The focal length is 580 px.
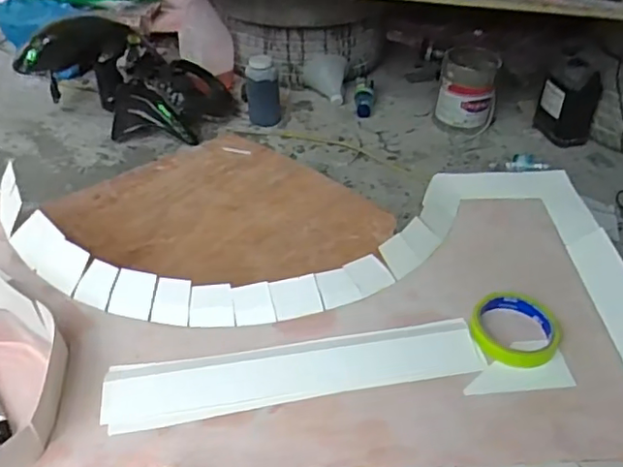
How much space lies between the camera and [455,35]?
7.154ft

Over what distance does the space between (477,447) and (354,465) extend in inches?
4.46

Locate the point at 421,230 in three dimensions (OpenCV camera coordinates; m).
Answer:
(0.140, -0.004, 0.727)

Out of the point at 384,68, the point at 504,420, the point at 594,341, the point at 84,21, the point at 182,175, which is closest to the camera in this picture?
the point at 504,420

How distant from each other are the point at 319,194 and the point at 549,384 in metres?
0.549

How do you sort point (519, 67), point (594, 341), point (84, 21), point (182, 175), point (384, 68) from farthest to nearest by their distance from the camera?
1. point (384, 68)
2. point (519, 67)
3. point (84, 21)
4. point (182, 175)
5. point (594, 341)

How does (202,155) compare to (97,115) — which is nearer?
(202,155)

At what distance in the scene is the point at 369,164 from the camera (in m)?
1.587

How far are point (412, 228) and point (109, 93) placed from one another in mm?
1207

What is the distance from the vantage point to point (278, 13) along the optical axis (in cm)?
180.8

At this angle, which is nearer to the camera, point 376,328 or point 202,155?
point 376,328

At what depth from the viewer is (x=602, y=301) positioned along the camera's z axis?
64.1cm

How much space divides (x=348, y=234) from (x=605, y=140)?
3.416 feet

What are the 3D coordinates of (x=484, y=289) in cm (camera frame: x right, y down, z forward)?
(20.3, 6.5, 66.7)

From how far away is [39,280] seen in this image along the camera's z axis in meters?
0.683

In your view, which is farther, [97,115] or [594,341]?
[97,115]

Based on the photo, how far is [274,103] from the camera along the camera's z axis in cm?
173.6

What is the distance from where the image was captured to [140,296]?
64.2 centimetres

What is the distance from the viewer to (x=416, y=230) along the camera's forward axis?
720mm

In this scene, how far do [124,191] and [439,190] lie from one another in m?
0.570

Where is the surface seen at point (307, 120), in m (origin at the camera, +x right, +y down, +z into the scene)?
(-0.011, -0.349, 1.793)

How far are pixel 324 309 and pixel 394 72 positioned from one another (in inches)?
62.50

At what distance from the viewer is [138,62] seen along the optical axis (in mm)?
1643
